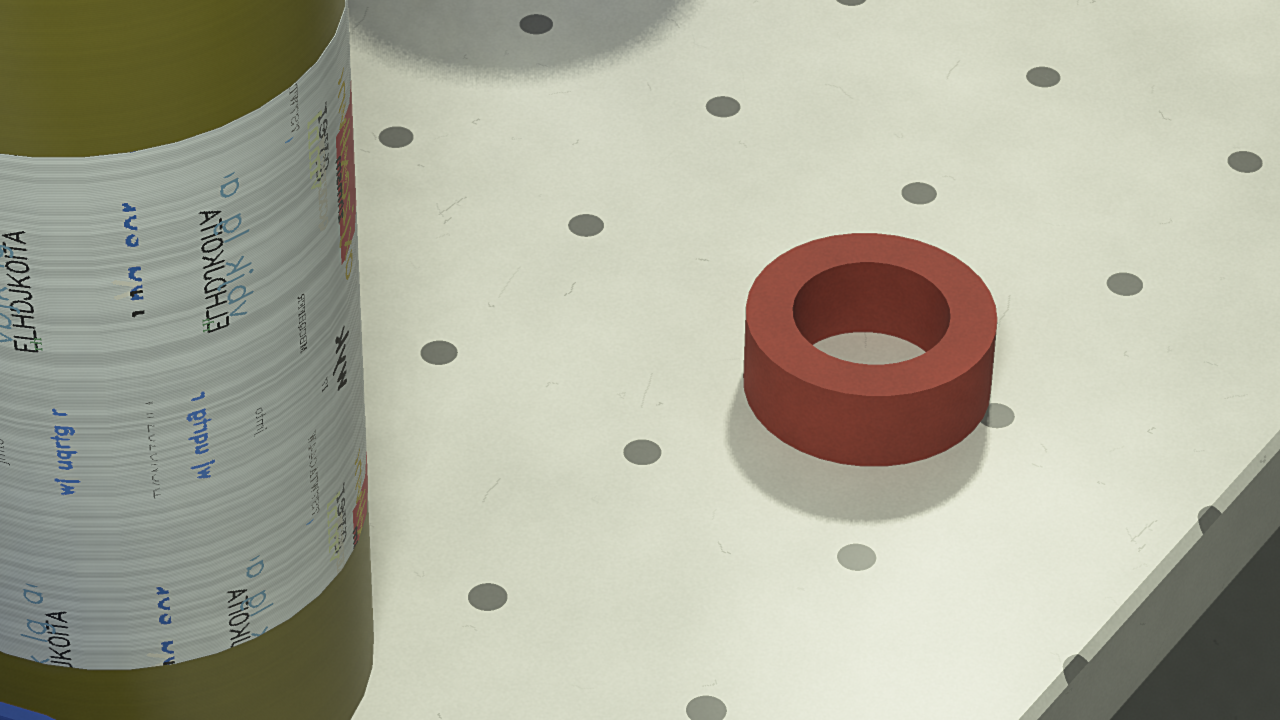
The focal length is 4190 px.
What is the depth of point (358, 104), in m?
0.93
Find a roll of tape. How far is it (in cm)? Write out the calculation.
Position in the image: (860, 395)
Edges: (745, 339), (993, 360)
Apparent size = sqrt((993 - 745)^2 + (360 - 339)^2) = 249 px
Actual size ≈ 5.0 cm
Distance = focal length * actual size / apparent size = 4190 * 5.0 / 249 = 84.1 cm
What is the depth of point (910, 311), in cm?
86.6
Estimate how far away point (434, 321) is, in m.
0.87
